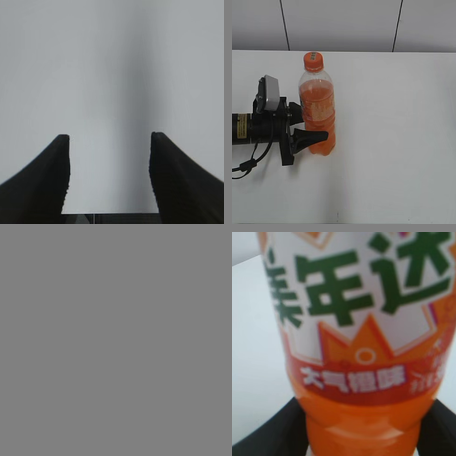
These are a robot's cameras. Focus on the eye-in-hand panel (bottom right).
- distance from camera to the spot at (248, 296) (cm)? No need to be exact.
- From the lens, the spot at (248, 296) is about 32 cm away.
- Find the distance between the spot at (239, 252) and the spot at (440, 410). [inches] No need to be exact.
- Taking depth into account, the spot at (239, 252) and the spot at (440, 410) are 19 in apart.
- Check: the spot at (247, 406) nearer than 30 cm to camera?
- Yes
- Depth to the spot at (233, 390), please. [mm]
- The depth of the spot at (233, 390) is 188 mm.
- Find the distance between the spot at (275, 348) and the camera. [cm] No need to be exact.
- The depth of the spot at (275, 348) is 23 cm.
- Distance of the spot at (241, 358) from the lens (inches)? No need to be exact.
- The range from the camera to the spot at (241, 358) is 9 in.
